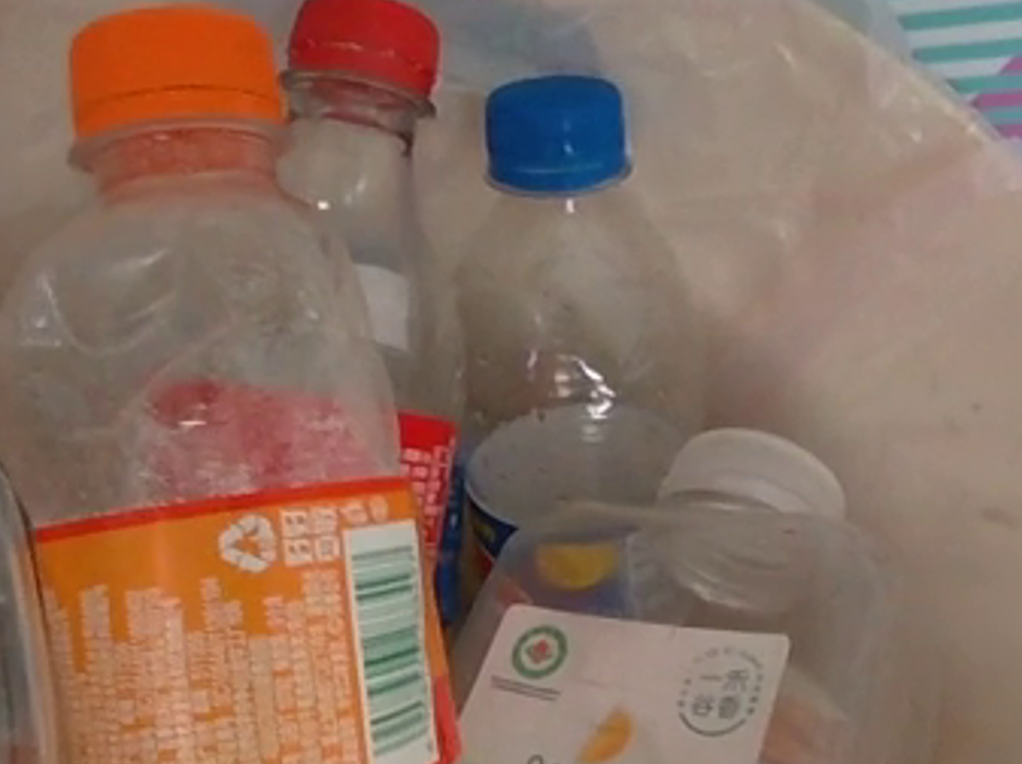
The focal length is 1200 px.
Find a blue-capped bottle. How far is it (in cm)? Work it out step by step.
Pixel: (577, 319)
Edges: (575, 76), (584, 497)
Apparent span = sqrt((584 - 575)**2 + (497 - 76)**2) = 421 px
Physical span ~ 9.0 cm
Distance from the camera = focal length * physical span / apparent span = 1200 * 9.0 / 421 = 25.7 cm
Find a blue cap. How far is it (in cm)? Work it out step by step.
Pixel: (556, 125)
Edges: (486, 134), (626, 134)
Apparent span = 626 - 486 = 140 px
Physical span ~ 2.9 cm
Distance from the camera = focal length * physical span / apparent span = 1200 * 2.9 / 140 = 24.9 cm
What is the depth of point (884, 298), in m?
0.256
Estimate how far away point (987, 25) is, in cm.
26.0
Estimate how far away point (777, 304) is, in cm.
27.3
